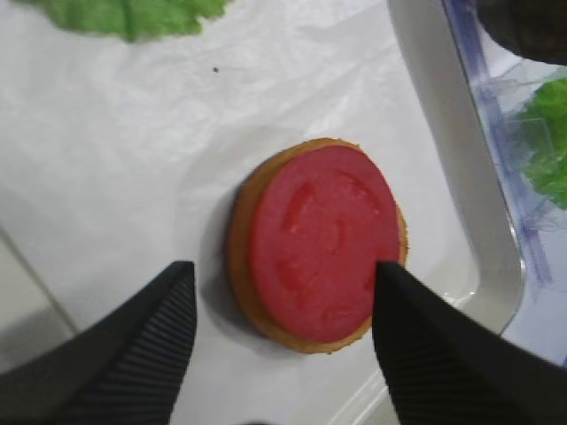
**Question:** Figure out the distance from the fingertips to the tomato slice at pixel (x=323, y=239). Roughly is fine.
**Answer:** I'd put it at 6 cm.

